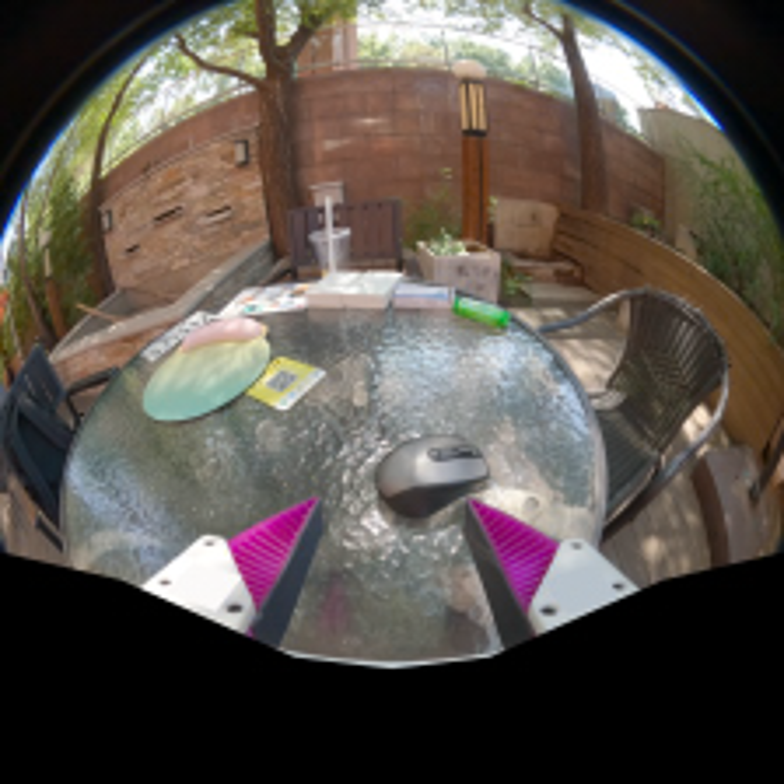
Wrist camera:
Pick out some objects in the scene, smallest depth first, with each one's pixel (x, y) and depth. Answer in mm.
- gray computer mouse: [418, 477]; 215 mm
- yellow card: [285, 383]; 365 mm
- pastel mouse pad: [194, 383]; 370 mm
- pastel mouse pad: [225, 330]; 447 mm
- green bottle: [484, 313]; 455 mm
- white box: [337, 288]; 528 mm
- wooden bench: [376, 225]; 1132 mm
- planter box: [477, 271]; 1663 mm

